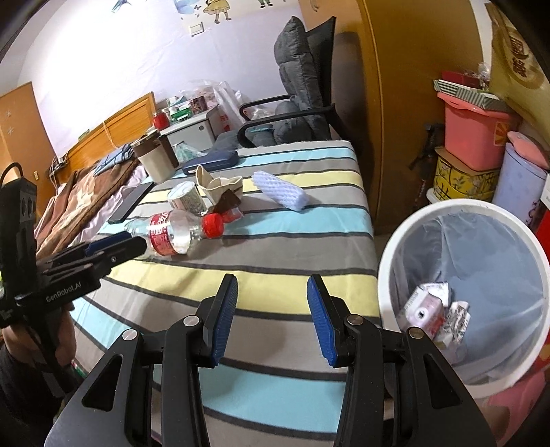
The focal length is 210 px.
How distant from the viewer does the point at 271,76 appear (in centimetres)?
104.9

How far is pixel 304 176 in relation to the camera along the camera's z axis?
1.166 feet

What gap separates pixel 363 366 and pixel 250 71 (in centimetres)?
140.5

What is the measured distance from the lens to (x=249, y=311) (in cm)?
19.4

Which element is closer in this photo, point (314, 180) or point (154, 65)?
point (314, 180)

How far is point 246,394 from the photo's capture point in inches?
5.19

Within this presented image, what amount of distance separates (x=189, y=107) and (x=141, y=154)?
2.172 feet

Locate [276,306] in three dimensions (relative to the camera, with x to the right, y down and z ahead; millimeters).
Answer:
(7, 75, 192)

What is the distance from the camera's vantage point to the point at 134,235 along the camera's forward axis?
25.7 centimetres

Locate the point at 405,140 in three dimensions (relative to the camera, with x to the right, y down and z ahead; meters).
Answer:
(0.455, -0.293, 0.554)

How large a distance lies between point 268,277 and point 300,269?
3.5 centimetres

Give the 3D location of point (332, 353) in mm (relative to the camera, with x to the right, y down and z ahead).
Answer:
(24, 47, 67)

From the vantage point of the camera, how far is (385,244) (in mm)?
812

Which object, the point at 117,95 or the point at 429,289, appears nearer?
the point at 429,289

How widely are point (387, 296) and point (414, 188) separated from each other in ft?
2.35

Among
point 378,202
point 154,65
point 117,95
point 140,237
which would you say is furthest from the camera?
point 117,95

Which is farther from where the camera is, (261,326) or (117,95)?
(117,95)

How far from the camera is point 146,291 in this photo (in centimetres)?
24.1

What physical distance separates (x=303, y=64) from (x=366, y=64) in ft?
0.69

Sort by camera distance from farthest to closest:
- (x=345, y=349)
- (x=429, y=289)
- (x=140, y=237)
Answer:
1. (x=429, y=289)
2. (x=140, y=237)
3. (x=345, y=349)

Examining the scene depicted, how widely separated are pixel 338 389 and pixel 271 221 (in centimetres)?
21.8

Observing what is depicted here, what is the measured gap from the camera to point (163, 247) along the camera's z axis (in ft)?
0.82

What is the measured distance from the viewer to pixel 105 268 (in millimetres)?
133
